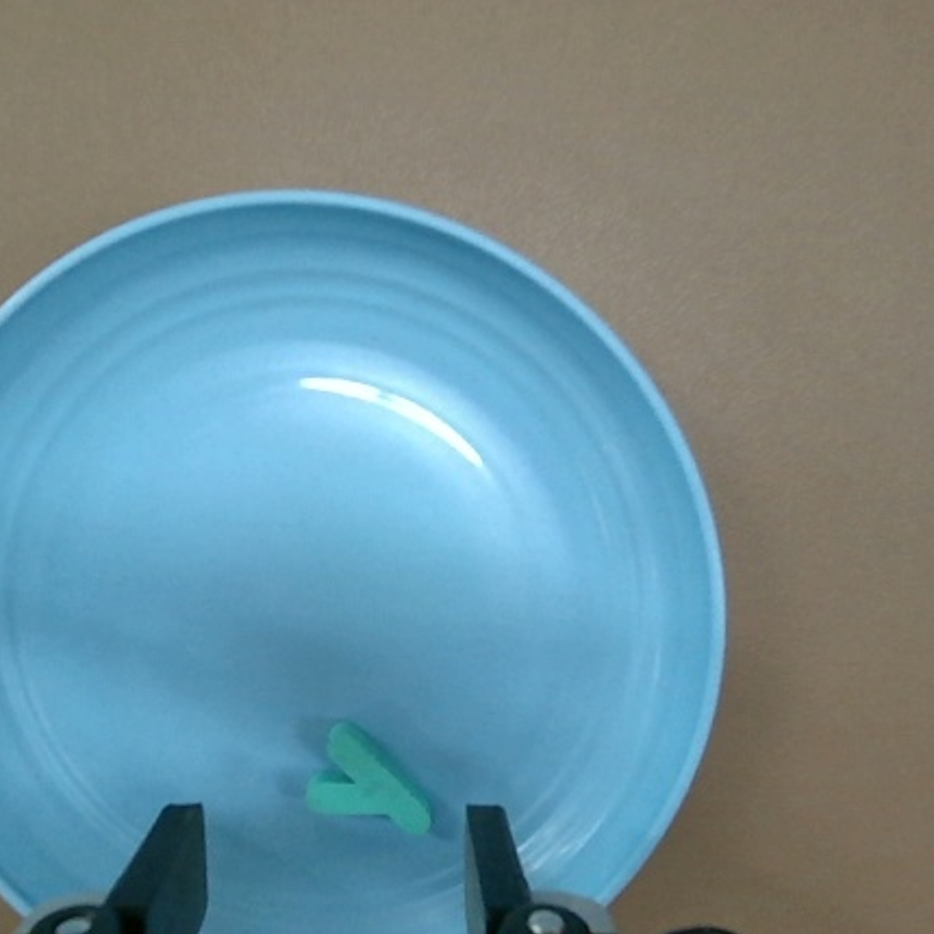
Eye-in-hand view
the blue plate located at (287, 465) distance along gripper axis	2.0 inches.
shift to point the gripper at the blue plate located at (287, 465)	Left by 0.5 inches and up by 2.9 inches.
